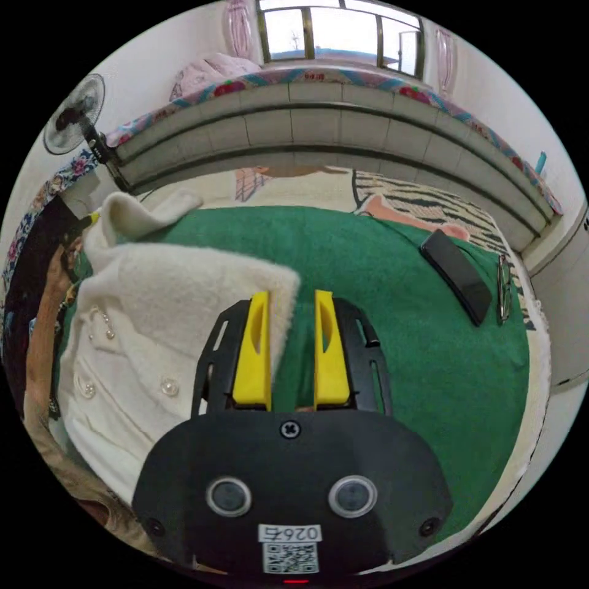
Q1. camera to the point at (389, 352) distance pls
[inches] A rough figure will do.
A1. Close to 8 in.

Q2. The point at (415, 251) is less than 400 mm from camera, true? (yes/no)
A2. Yes.

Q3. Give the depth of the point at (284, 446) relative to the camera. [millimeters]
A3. Approximately 40 mm.

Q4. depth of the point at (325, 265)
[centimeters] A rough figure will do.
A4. Depth: 26 cm.

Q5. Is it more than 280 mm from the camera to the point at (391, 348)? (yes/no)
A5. No.

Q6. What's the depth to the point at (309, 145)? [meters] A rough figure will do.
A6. 0.69 m from the camera.

